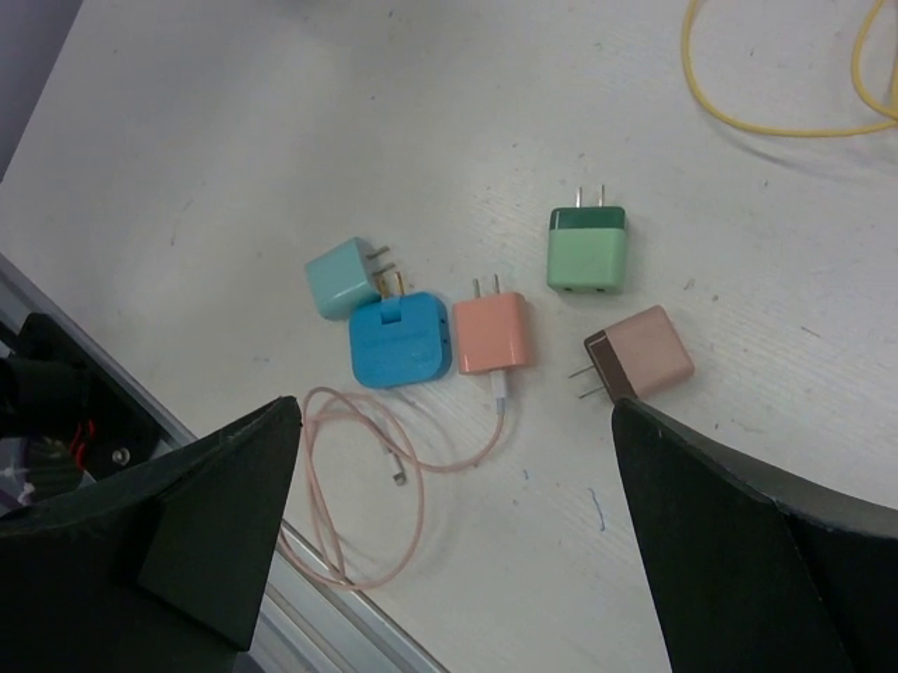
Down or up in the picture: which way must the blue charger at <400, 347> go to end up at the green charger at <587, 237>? up
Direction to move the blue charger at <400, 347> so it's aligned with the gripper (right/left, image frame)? right
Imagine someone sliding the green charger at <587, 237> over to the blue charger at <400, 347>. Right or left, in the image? left
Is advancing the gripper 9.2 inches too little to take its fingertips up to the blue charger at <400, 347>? no
